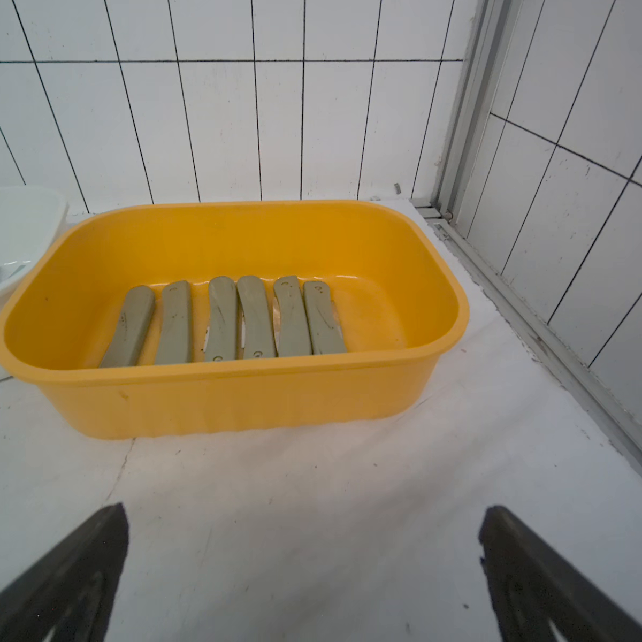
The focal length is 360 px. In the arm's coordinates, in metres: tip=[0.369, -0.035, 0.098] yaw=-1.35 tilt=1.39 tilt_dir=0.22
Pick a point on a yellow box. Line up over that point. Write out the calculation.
Yellow box: at (227, 395)
Where the gripper would land: (301, 629)
Offset right in the image ≈ -0.039 m
Offset up in the image ≈ 0.074 m
Image right, in the arm's axes = (cos(yaw), sin(yaw)) = (cos(-1.35), sin(-1.35)) = (0.219, -0.976)
Image up, in the arm's axes = (-sin(yaw), cos(yaw)) = (0.976, 0.219)
Move = offset right × image right + offset up × image up = -0.039 × (0.219, -0.976) + 0.074 × (0.976, 0.219) = (0.064, 0.054) m
Goal = tip + move = (0.369, -0.035) + (0.064, 0.054) = (0.433, 0.019) m
Length of the move = √(0.064² + 0.054²) = 0.084 m
Lined up before moving (within 0.02 m)? 0.084 ≥ 0.02, so no
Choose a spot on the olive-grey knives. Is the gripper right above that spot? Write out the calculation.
Olive-grey knives: at (222, 320)
Where the gripper would land: (301, 629)
Offset right in the image ≈ -0.059 m
Offset up in the image ≈ 0.158 m
Image right, in the arm's axes = (cos(yaw), sin(yaw)) = (cos(-1.35), sin(-1.35)) = (0.219, -0.976)
Image up, in the arm's axes = (-sin(yaw), cos(yaw)) = (0.976, 0.219)
Move = offset right × image right + offset up × image up = -0.059 × (0.219, -0.976) + 0.158 × (0.976, 0.219) = (0.141, 0.092) m
Goal = tip + move = (0.369, -0.035) + (0.141, 0.092) = (0.510, 0.057) m
Length of the move = √(0.141² + 0.092²) = 0.168 m
Lined up (within 0.02 m)? 0.168 ≥ 0.02, so no
